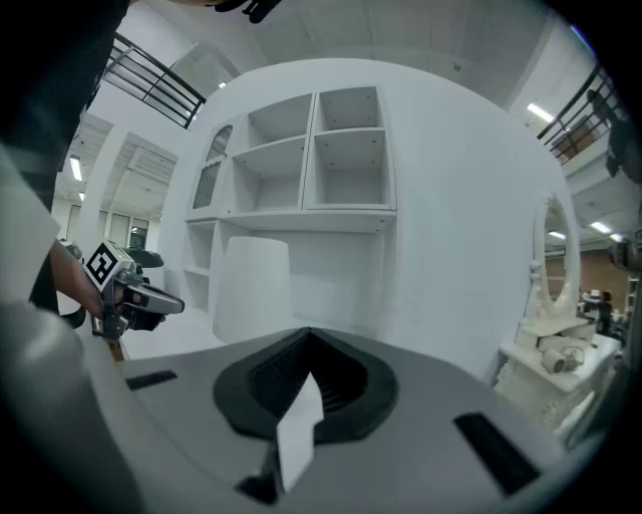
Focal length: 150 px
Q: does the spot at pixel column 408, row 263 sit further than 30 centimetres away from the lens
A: yes
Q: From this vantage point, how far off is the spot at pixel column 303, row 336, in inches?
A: 3.7 inches
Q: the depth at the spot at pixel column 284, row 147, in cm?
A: 54.3 centimetres
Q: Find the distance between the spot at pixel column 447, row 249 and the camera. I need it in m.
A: 0.538 metres
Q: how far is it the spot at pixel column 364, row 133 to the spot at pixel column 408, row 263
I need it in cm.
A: 52.9 centimetres
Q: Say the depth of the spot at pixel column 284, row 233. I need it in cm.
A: 75.5 centimetres
